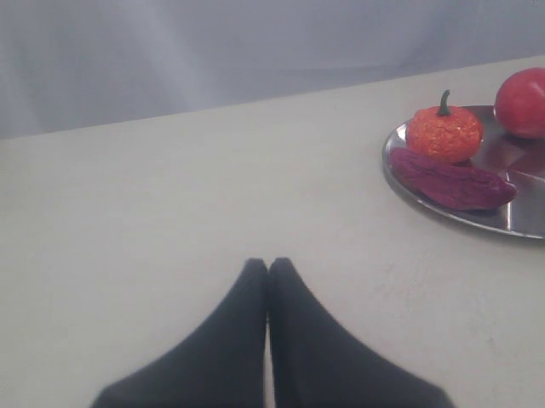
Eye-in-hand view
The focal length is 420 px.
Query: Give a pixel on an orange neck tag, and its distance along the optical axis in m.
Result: I can't find the orange neck tag in this picture.
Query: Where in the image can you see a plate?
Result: x=443, y=213
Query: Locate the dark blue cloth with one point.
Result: No dark blue cloth in view, so I can't say.
